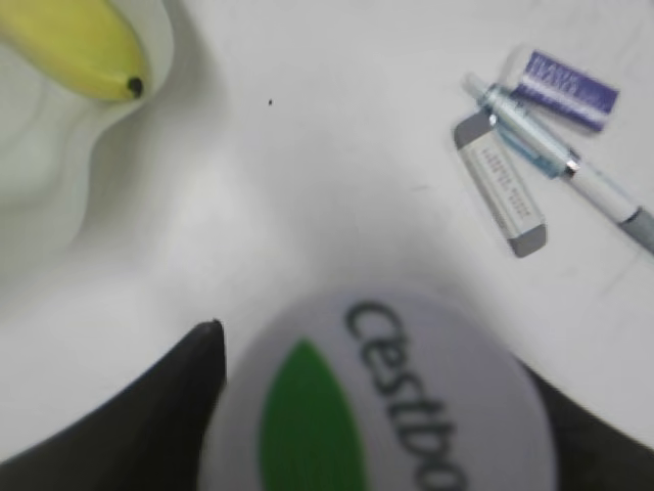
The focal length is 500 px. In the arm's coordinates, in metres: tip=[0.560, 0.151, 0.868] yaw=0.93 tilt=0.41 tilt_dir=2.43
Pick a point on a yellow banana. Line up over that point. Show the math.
Yellow banana: pixel (80, 41)
Going straight down, the gripper lands at: (327, 314)
Error right in the picture ≈ -0.083 m
Error up in the picture ≈ 0.096 m
Picture right, in the arm's axes = (cos(yaw), sin(yaw)) = (cos(0.93), sin(0.93)) = (0.598, 0.802)
Picture up, in the arm's axes = (-sin(yaw), cos(yaw)) = (-0.802, 0.598)
Move = error right × picture right + error up × picture up = -0.083 × (0.598, 0.802) + 0.096 × (-0.802, 0.598) = (-0.127, -0.009) m
New position = tip + move = (0.560, 0.151) + (-0.127, -0.009) = (0.433, 0.142) m
Distance to move = √((-0.127)² + (-0.009)²) = 0.127 m
Lined up before moving (within 0.02 m)? 0.127 ≥ 0.02, so no
